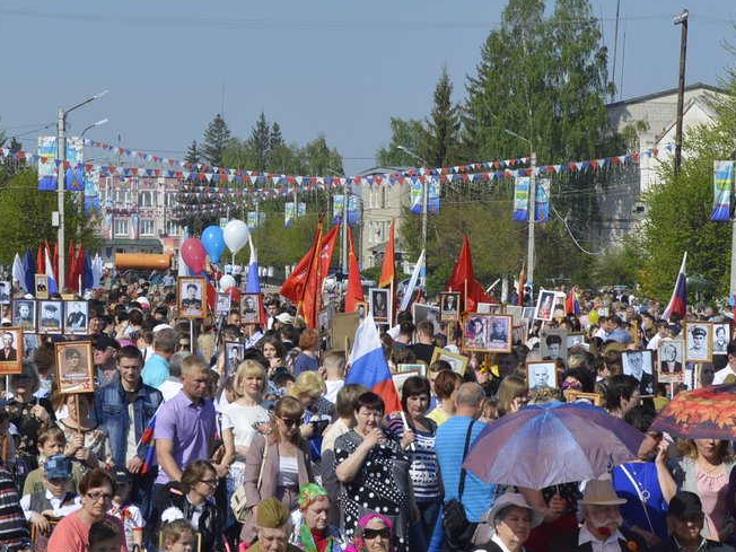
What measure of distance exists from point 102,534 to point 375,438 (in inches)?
85.1

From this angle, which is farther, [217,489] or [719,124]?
[719,124]

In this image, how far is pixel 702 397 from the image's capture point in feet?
29.2

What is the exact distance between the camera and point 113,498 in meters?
8.91

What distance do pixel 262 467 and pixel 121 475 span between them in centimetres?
132

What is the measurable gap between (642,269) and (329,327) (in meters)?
27.2

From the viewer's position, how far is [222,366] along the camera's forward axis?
1716 cm

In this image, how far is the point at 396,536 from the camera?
993 cm

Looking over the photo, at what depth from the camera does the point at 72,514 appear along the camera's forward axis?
853 cm

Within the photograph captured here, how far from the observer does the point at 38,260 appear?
33439 mm

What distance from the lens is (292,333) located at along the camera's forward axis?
67.1 feet

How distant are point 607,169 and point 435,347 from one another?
63.0m

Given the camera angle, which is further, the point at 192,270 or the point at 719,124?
the point at 719,124

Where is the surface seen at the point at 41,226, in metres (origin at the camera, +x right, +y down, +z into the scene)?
(-13.18, -2.00, 63.31)

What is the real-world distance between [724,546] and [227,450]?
3524mm

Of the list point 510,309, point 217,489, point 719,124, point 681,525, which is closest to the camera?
point 681,525

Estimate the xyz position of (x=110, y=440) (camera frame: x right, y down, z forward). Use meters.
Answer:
(-2.03, 1.30, 12.34)

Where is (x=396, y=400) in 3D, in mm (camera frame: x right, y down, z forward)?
(258, 1116, 14143)

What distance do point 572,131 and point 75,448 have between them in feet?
221

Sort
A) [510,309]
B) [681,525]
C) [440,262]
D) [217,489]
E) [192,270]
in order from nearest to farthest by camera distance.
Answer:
[681,525]
[217,489]
[510,309]
[192,270]
[440,262]

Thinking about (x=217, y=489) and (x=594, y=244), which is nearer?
(x=217, y=489)

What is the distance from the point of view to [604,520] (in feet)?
28.0

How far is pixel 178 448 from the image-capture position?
10.7 m
